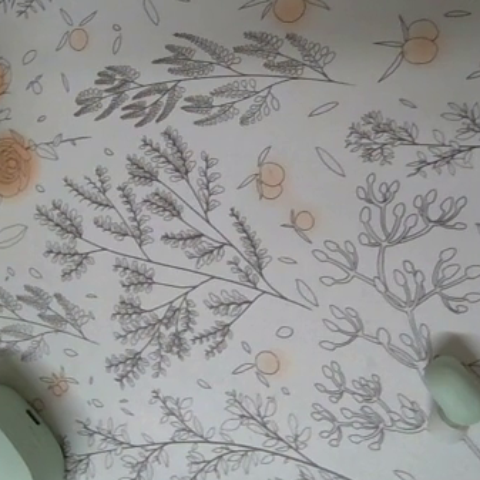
(1) What distance along the pointing axis separates the jaws from the charging case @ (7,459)?
Solution: 8 cm
(2) Is the gripper to the left of the charging case in the image?
Solution: no
